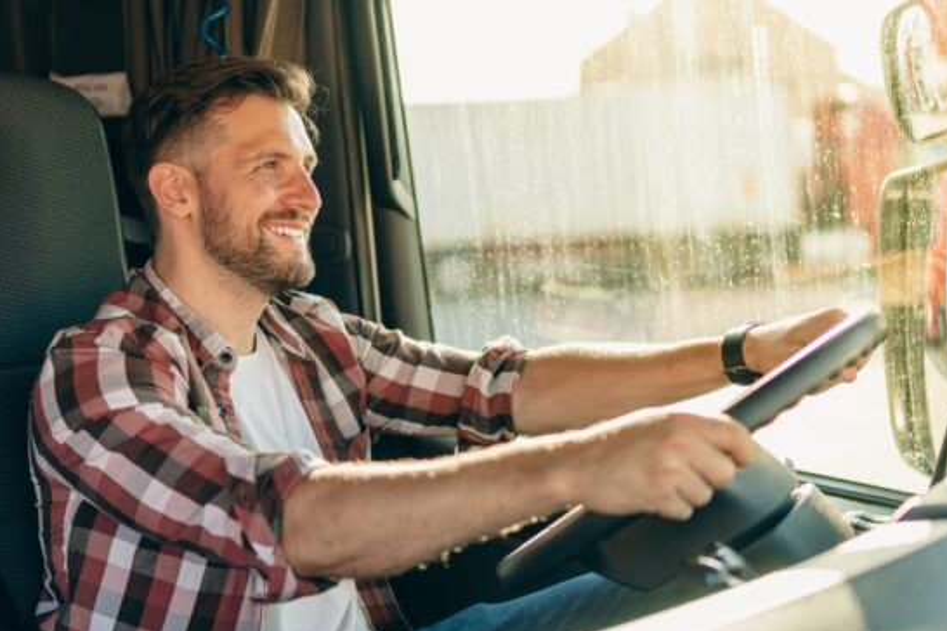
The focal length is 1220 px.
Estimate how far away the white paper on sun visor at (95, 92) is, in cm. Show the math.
Edge pixels: (50, 79), (128, 78)
Physical size: about 13.8 cm
Apparent size = sqrt((128 - 50)^2 + (79 - 78)^2) = 78 px
Depth = focal length * physical size / apparent size = 1220 * 13.8 / 78 = 215.8 cm
